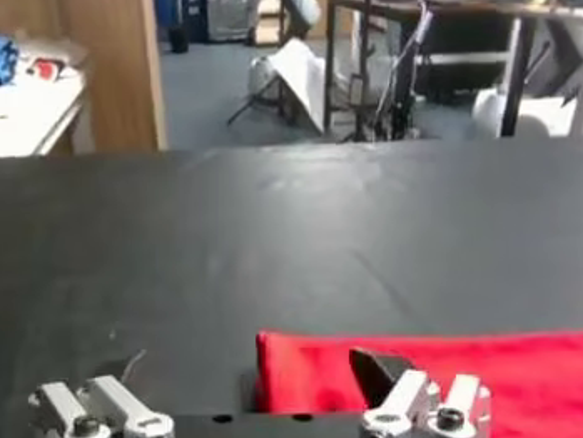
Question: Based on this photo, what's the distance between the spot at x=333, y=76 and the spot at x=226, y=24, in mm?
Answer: 3246

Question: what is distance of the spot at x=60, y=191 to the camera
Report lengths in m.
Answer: 0.45

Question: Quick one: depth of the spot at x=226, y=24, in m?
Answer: 6.05

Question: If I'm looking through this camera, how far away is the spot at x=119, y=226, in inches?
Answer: 16

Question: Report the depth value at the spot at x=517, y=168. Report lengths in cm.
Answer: 52

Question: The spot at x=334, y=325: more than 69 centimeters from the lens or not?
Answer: no

